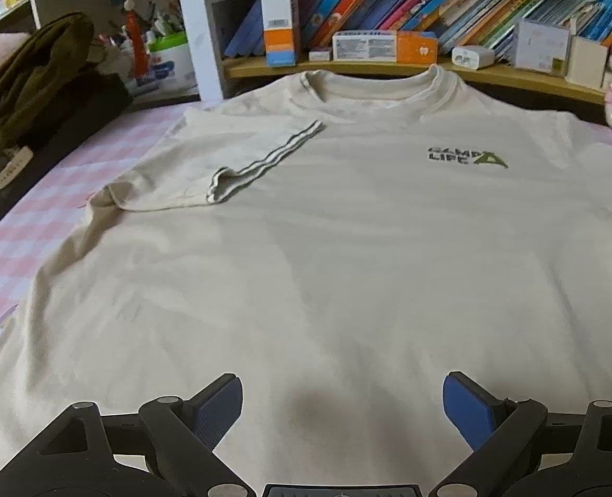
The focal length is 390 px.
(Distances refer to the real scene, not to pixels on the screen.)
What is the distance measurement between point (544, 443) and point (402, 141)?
0.339m

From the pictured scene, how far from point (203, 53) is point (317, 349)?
48.4 centimetres

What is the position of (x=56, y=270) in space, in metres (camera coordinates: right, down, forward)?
(-0.205, 0.013, 0.273)

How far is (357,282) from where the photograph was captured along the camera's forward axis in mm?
232

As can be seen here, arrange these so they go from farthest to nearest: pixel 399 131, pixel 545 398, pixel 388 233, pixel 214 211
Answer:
pixel 399 131 > pixel 214 211 > pixel 388 233 > pixel 545 398

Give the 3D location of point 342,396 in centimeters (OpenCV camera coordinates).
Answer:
(1.7, 7.0, 17.6)

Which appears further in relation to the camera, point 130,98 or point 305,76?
point 130,98

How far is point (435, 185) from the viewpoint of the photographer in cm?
30.6

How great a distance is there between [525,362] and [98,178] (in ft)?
1.490

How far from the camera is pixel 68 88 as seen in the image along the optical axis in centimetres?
52.1

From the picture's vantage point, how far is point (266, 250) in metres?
0.263

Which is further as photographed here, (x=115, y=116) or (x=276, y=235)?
(x=115, y=116)

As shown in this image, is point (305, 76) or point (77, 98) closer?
point (305, 76)

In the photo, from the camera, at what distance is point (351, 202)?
11.73 inches

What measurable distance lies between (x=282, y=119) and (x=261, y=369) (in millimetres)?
313

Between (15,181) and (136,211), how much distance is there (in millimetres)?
271

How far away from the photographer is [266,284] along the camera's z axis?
23.8cm

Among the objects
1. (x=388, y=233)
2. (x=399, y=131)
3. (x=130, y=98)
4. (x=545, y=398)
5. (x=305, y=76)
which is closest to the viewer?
(x=545, y=398)

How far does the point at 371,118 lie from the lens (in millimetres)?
421

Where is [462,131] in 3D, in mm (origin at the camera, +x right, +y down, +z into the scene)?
(164, -128, 384)

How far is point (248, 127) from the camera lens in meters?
0.430

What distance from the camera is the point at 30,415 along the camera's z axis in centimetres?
18.1

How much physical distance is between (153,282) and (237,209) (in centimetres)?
8.9
